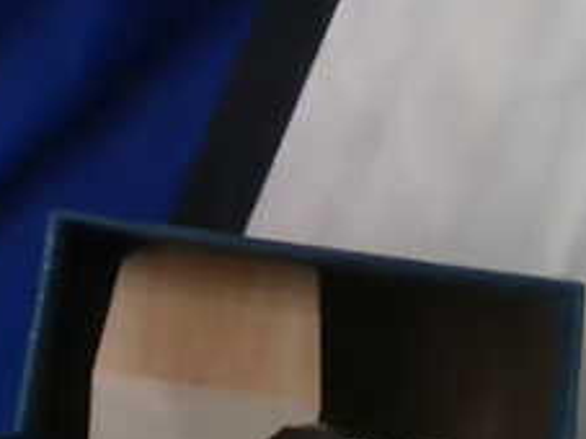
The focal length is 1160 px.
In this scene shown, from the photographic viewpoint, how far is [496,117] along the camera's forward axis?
0.397 m

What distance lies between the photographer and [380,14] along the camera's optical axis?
39.9cm

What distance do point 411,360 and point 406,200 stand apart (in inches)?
2.03

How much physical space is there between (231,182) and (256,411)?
0.355 feet

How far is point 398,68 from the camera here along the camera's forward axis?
39.7 cm

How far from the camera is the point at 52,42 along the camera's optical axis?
0.376 m

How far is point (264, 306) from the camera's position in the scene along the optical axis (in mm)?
322

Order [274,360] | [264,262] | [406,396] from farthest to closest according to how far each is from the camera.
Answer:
[406,396]
[264,262]
[274,360]

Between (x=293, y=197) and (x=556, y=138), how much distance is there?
90 millimetres

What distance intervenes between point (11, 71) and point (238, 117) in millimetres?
77

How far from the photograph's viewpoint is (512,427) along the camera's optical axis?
34.4cm

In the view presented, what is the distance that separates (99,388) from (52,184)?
0.343 feet

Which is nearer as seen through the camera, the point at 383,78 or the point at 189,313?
the point at 189,313

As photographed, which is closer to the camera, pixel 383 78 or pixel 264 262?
pixel 264 262

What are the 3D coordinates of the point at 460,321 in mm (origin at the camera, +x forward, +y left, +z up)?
(386, -53, -32)

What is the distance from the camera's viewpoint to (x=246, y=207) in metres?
0.386

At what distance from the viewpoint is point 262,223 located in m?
0.386

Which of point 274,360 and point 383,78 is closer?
point 274,360

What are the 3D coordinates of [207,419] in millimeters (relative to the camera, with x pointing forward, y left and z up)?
(299, 22, -50)

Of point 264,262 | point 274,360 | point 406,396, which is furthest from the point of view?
point 406,396

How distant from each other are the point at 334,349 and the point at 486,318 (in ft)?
0.159

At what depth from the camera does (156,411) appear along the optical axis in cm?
29.8

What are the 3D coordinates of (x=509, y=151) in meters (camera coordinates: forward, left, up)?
(0.396, -0.072, 0.023)
